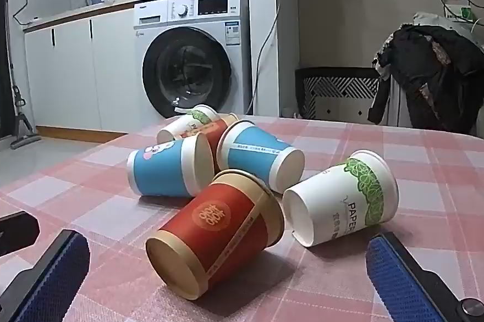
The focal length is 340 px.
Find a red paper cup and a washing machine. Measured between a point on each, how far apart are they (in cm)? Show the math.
Red paper cup: pixel (235, 217), depth ≈ 22.9 cm
Washing machine: pixel (192, 40), depth ≈ 174.3 cm
Gap across the image ≈ 61.5 cm
Depth gap = 174.3 − 22.9 = 151.4 cm
Straight-line distance = √(gap across the image² + depth gap²) = √(61.5² + 151.4²) = 163.4 cm
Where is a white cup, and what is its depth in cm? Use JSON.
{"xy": [354, 194], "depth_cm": 26.4}
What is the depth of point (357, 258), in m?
0.260
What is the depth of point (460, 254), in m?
0.239
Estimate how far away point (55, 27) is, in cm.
227.5
